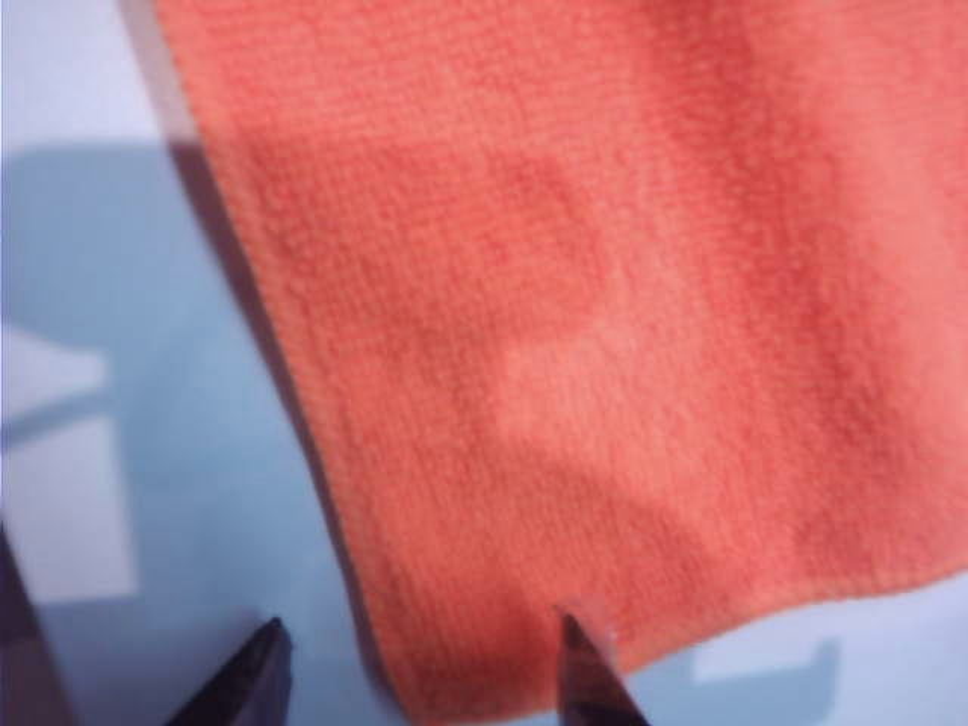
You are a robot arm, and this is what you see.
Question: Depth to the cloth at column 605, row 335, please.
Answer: Approximately 105 mm.

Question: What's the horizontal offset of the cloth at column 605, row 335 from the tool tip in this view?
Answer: Approximately 26 mm to the right.

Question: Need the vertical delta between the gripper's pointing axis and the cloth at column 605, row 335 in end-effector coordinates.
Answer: Target offset 30 mm up.

